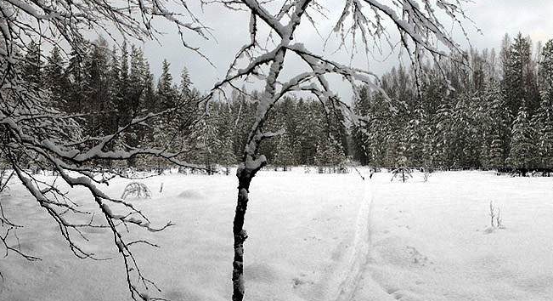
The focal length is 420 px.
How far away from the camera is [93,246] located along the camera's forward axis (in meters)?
6.49

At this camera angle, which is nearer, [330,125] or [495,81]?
[330,125]

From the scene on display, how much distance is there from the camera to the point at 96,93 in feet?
105

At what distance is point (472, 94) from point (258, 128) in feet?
147

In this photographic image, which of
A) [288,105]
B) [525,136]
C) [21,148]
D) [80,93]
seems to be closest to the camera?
[21,148]

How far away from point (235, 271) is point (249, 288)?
2.75 meters

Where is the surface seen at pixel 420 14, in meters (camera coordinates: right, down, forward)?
(1.11, -1.04, 3.06)

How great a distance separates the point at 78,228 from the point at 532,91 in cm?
4626

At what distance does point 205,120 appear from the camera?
3.10m

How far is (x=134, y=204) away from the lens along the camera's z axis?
34.8ft

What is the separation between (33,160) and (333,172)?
39.6 m

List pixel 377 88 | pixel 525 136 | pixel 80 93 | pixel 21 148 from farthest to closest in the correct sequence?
1. pixel 525 136
2. pixel 80 93
3. pixel 21 148
4. pixel 377 88

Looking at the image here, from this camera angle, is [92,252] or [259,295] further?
[92,252]

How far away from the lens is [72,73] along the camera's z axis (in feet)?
16.6

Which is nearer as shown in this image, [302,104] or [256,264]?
[256,264]

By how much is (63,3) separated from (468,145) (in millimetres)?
43293

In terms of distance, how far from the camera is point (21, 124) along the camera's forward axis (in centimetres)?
367

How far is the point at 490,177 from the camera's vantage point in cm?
2983

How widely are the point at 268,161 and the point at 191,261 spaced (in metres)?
3.68

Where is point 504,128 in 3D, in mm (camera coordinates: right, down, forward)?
(21898, -2071, 38246)

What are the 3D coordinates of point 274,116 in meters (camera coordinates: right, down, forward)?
(0.00, -0.25, 2.99)

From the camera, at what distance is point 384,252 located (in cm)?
712

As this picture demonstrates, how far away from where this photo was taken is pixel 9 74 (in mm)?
3464
